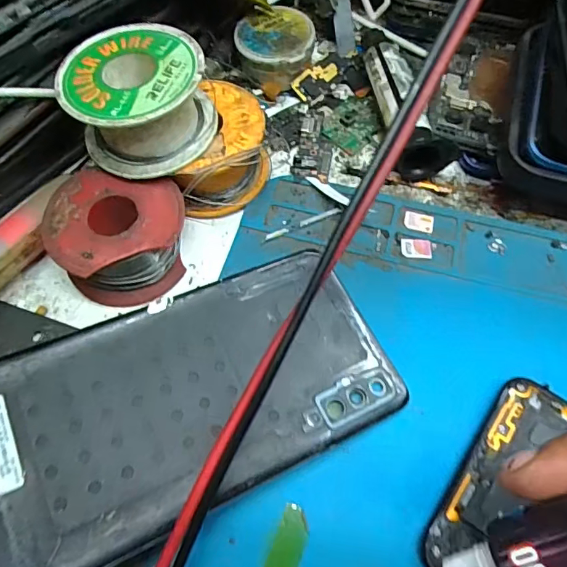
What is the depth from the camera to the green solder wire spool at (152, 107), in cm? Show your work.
Edges: (60, 104), (212, 104)
True span parallel to the image plane ≈ 5.9 cm
Span in pixels = 212 - 60 = 152 px
Focal length ≈ 480 px
Distance = focal length × true span / span in pixels = 480 × 5.9 / 152 = 18.6 cm
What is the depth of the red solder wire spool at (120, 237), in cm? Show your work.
Edges: (39, 231), (182, 231)
True span parallel to the image plane ≈ 5.7 cm
Span in pixels = 182 - 39 = 143 px
Distance = focal length × true span / span in pixels = 480 × 5.7 / 143 = 19.1 cm
